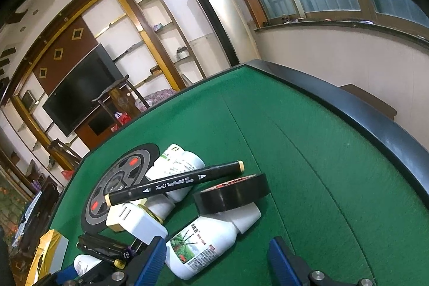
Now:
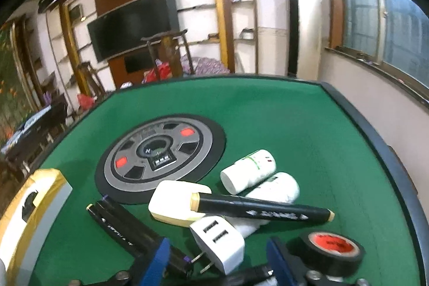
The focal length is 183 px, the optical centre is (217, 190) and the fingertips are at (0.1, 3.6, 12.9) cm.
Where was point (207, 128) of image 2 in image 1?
[146, 151]
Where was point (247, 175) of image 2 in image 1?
[161, 169]
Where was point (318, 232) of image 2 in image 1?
[224, 183]
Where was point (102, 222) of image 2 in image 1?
[85, 248]
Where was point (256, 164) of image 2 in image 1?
[166, 158]
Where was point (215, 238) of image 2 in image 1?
[124, 217]
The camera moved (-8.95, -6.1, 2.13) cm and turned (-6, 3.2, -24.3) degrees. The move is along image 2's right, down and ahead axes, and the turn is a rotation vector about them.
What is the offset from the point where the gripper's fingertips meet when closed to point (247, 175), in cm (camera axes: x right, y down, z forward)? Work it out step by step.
In image 1: (161, 169)
Lens distortion: small
Corrected for the turn = (161, 169) rotated by (6, -3.2, 24.3) degrees = (167, 125)
Disparity in x = 167 - 247 = -80 px
Pixels from centre = 167 - 217 = -50 px
Depth = (focal length * move right - pixels from centre * move ahead) / disparity = (183 * (-8.95) - (-50) * 2.13) / (-80) = (-1637.85 - (-106.5)) / (-80) = -1531.35 / (-80) = 19.1 cm
Right of the camera = (x - centre x) * depth / focal length = (247 - 217) * 19.1 / 183 = 3.1 cm
Down from the camera = (y - centre y) * depth / focal length = (175 - 190) * 19.1 / 183 = -1.6 cm
Offset = (right, down, depth) - fingertips = (3.1, -1.6, 19.1) - (0.1, 3.6, 12.9) = (3.0, -5.2, 6.2) cm
Between the fingers? no
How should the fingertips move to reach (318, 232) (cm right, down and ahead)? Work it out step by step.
In image 1: (224, 183)
Lens distortion: too large to triangulate
Estimated depth ≈ 14.7 cm
Right of the camera ≈ 9.3 cm
Down from the camera ≈ 3.9 cm
Offset = (right, down, depth) - fingertips = (9.3, 3.9, 14.7) - (0.1, 3.6, 12.9) = (9.2, 0.3, 1.8) cm
Between the fingers? no
